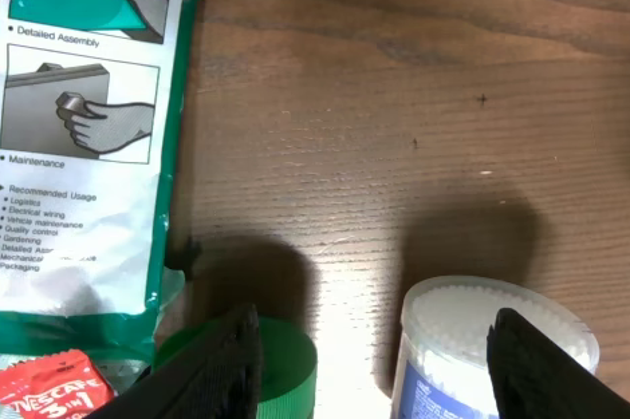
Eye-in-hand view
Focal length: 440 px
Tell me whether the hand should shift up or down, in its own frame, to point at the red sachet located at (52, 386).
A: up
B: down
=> B: down
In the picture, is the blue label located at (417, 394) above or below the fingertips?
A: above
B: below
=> B: below
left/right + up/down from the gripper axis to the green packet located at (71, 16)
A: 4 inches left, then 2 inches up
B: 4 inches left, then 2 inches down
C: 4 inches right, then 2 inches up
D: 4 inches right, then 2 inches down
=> A: 4 inches left, then 2 inches up
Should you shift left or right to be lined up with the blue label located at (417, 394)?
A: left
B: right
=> B: right
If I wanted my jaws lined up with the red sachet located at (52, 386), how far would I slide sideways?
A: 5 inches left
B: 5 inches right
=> A: 5 inches left
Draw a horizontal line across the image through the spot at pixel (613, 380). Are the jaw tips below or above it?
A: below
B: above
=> B: above
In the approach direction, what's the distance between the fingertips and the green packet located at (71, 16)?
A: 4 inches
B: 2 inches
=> A: 4 inches
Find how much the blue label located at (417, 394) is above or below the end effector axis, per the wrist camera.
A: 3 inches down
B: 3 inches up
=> A: 3 inches down
